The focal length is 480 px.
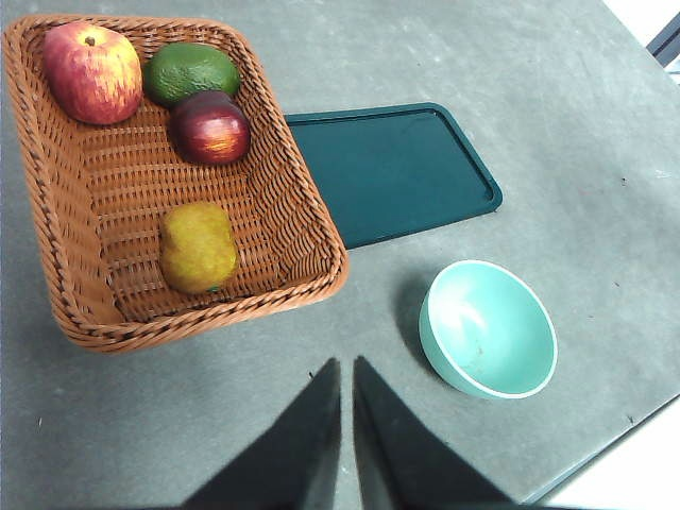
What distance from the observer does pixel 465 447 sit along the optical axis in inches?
15.61

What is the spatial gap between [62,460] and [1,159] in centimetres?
23.8

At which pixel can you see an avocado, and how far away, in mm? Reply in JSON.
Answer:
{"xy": [189, 71], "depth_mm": 412}

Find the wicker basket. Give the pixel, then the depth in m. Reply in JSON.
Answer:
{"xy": [308, 213], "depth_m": 0.385}

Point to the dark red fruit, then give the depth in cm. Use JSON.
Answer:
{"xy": [213, 125], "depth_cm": 38.9}

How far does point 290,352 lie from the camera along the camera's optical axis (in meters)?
0.383

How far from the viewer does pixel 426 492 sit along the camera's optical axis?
0.069 m

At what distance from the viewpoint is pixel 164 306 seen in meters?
0.357

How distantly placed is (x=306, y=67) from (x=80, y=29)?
25.4 cm

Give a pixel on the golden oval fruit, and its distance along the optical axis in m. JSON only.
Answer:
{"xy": [199, 247], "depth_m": 0.335}

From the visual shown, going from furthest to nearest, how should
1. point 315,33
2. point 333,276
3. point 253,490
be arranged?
point 315,33, point 333,276, point 253,490

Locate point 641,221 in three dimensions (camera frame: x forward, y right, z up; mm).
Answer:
(646, 390, 46)

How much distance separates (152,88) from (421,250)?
0.289 meters

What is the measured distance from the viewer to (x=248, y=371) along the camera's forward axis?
0.364 metres

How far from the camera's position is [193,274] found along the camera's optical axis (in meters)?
0.335

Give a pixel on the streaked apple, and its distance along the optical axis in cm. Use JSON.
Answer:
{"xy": [91, 71], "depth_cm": 36.3}

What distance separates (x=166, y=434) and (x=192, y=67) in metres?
0.294

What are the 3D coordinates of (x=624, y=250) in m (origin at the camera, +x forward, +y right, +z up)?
(0.601, 0.342, 0.007)

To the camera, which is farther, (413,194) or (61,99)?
(413,194)

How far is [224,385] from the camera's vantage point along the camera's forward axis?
0.353 meters

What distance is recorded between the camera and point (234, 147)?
1.318 feet

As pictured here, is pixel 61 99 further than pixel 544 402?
No
